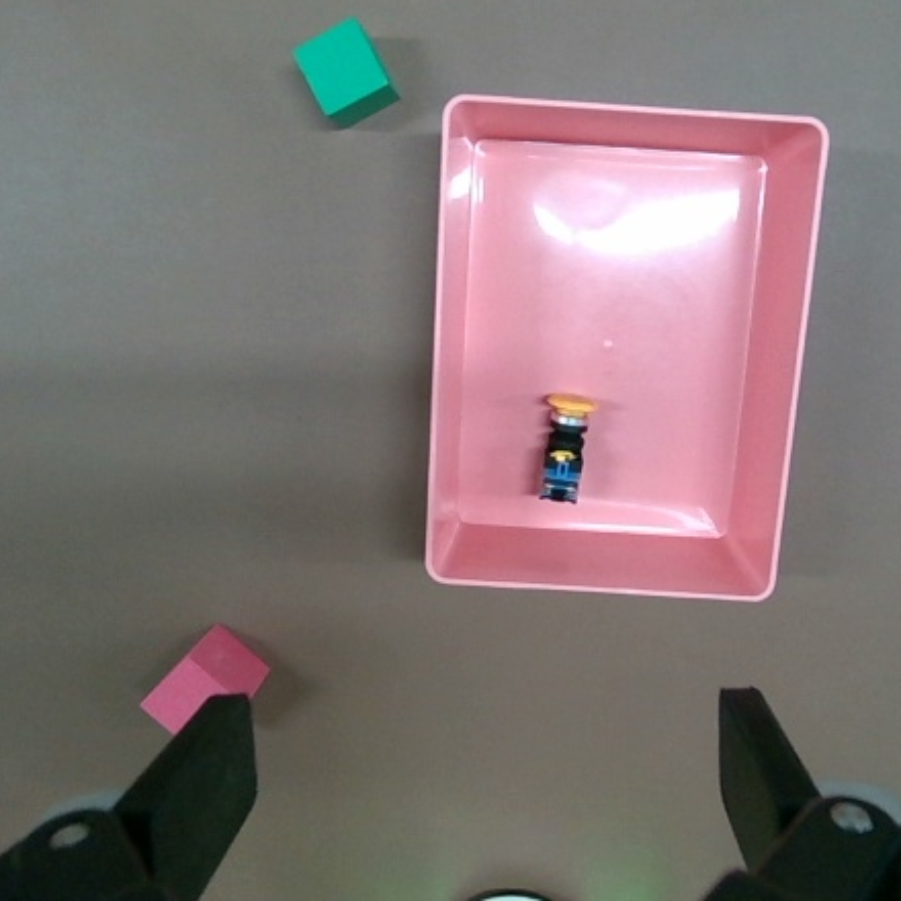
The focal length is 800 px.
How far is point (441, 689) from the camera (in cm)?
67.0
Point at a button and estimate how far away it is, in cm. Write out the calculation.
Position in the image: (570, 447)
Endpoints: (563, 500), (570, 396)
Size in pixels = √((570 - 563)² + (500 - 396)²) = 104 px
Physical size ≈ 7.8 cm
Depth = focal length × physical size / size in pixels = 800 × 7.8 / 104 = 60.0 cm
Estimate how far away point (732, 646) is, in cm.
66.0
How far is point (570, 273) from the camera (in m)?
0.602
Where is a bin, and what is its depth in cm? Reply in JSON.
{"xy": [637, 111], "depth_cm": 49.2}
